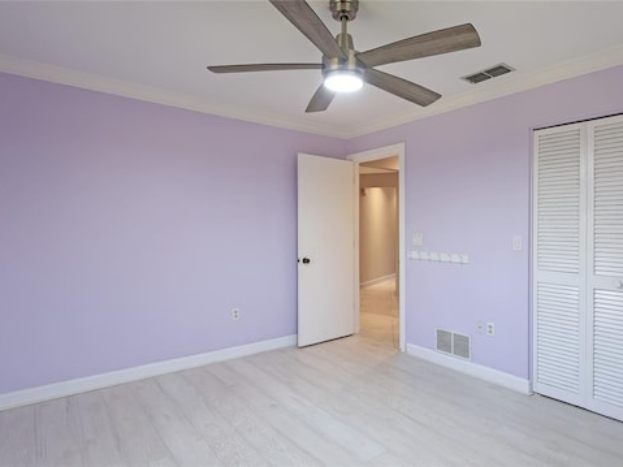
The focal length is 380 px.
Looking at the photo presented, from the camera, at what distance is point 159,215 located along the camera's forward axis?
3.45 meters

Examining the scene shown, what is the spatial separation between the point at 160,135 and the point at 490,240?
2976mm

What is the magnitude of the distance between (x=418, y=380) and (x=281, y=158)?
2.59 metres

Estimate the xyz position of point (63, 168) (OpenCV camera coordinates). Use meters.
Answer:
(-1.85, -0.49, 3.06)

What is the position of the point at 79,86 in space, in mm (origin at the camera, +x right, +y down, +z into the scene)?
(-1751, -1126, 3093)

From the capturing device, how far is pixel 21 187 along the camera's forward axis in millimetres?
2937

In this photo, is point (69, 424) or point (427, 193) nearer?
point (69, 424)

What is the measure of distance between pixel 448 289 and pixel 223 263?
85.1 inches

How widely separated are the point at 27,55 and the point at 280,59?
67.1 inches

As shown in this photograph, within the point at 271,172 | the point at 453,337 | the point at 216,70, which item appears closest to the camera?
the point at 216,70

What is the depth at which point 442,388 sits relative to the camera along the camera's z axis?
2.94 m

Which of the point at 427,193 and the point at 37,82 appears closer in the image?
the point at 37,82

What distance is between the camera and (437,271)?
3.48 meters

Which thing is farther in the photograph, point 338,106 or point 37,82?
point 338,106

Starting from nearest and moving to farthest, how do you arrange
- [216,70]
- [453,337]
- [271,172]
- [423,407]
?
[216,70], [423,407], [453,337], [271,172]

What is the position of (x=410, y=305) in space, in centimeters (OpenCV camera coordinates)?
(102, 73, 377)

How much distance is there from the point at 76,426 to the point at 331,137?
350 centimetres

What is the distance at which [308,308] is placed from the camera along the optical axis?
13.5ft

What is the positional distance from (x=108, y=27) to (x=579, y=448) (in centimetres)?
368

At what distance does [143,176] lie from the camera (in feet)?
11.1

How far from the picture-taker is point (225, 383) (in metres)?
3.23

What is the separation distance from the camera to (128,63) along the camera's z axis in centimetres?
282

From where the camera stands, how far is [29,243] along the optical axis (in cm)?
296
